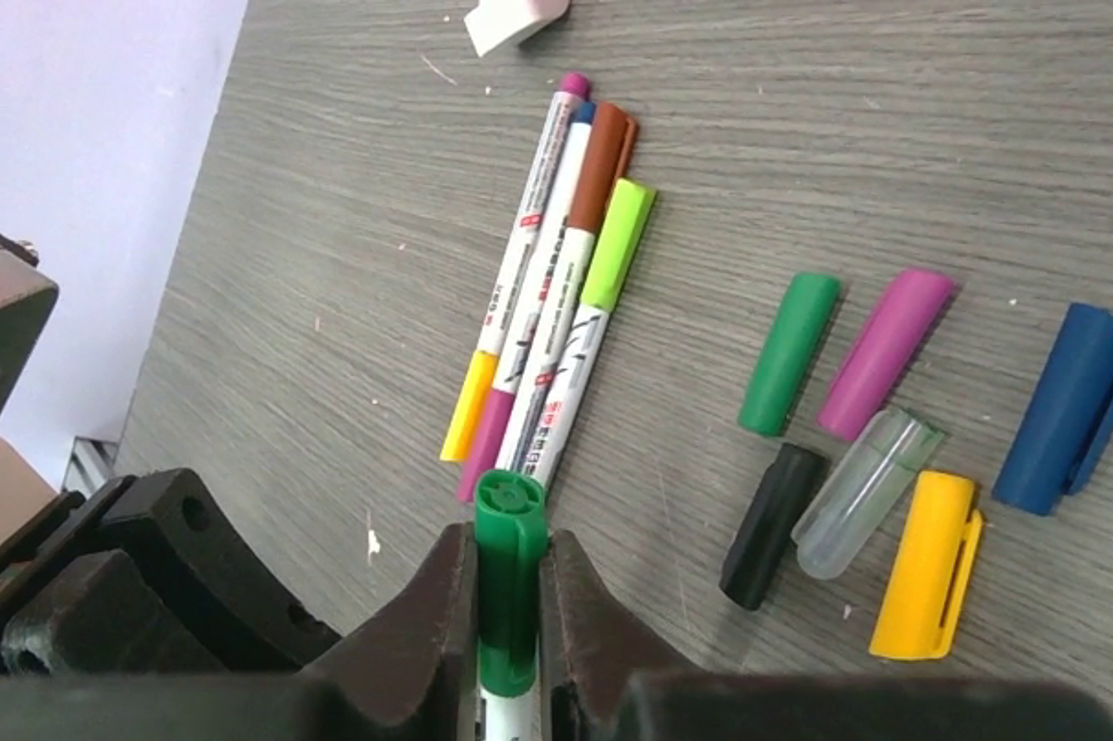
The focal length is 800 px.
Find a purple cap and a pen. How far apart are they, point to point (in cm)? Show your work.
Purple cap: at (919, 292), depth ≈ 17.5 cm
Pen: at (569, 99), depth ≈ 26.7 cm
Gap across the image ≈ 11.0 cm
Depth gap = 26.7 - 17.5 = 9.2 cm
Total distance = sqrt(gap across the image^2 + depth gap^2) = sqrt(11.0^2 + 9.2^2) = 14.3 cm
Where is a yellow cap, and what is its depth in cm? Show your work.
Position in the image: (930, 576)
Edges: (898, 560), (966, 580)
Apparent size = sqrt((966 - 898)^2 + (580 - 560)^2) = 71 px
Real size ≈ 1.4 cm
Depth = focal length * real size / apparent size = 800 * 1.4 / 71 = 15.8 cm
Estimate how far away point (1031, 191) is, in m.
0.171
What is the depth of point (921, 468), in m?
0.179
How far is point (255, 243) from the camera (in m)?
0.449
